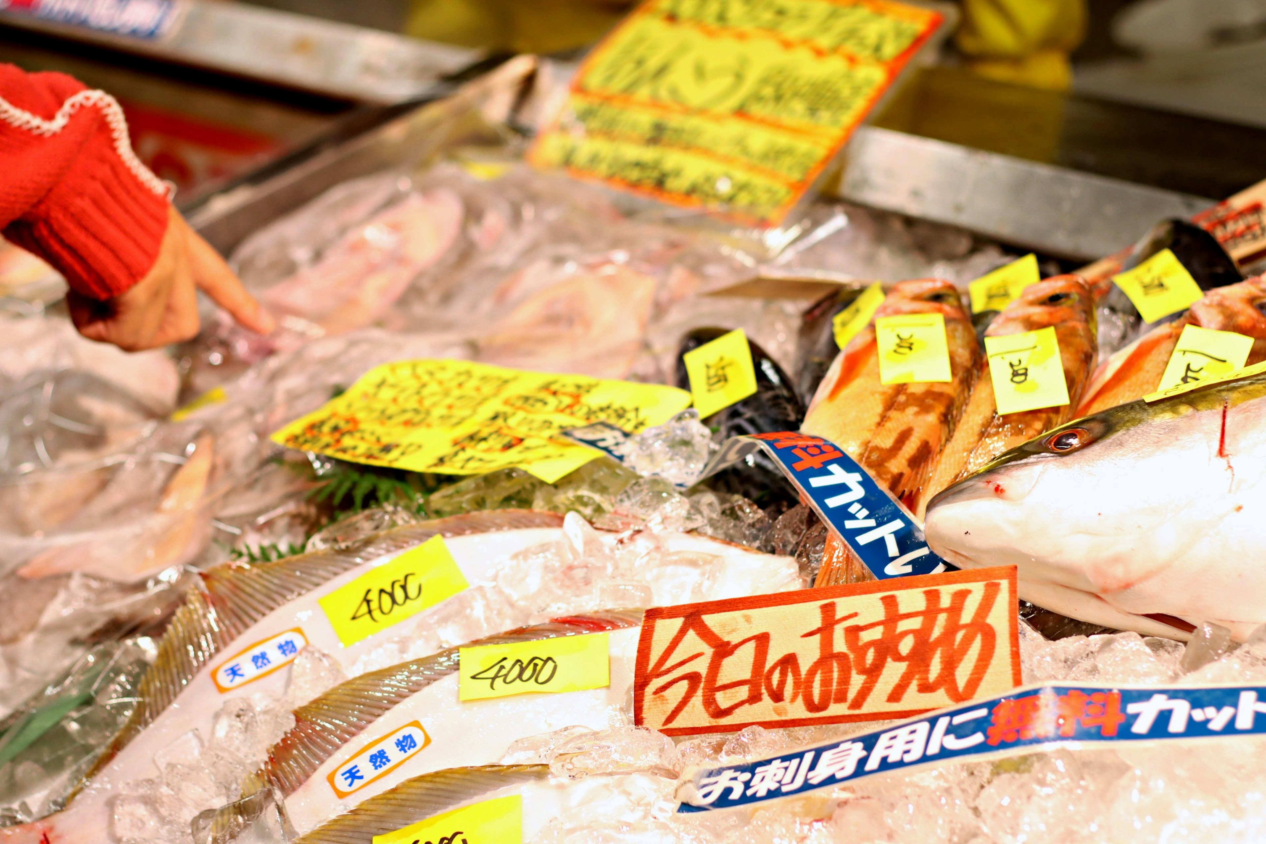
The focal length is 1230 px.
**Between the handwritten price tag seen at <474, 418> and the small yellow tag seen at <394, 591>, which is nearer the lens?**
the small yellow tag

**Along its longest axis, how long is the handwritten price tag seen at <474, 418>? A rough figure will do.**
31 cm

